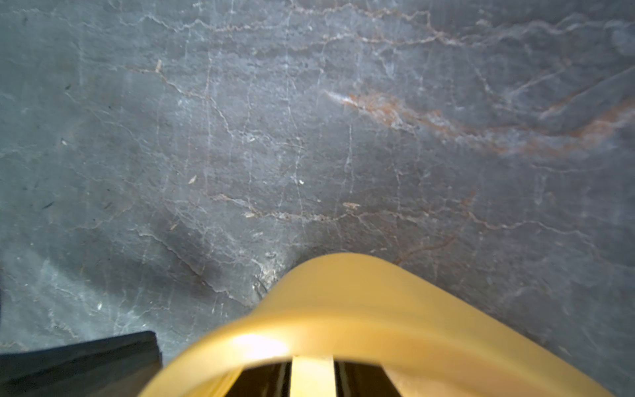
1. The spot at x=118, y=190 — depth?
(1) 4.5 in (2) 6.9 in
(1) 4.5 in
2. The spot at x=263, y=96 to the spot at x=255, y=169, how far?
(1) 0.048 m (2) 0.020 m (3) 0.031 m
(3) 0.031 m
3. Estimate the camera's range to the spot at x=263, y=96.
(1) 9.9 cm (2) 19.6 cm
(1) 9.9 cm
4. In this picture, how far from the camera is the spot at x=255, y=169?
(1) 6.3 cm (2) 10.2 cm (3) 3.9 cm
(2) 10.2 cm
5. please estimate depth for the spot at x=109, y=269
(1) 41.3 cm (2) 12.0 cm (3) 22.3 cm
(2) 12.0 cm
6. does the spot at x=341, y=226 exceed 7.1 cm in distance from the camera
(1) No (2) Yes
(2) Yes
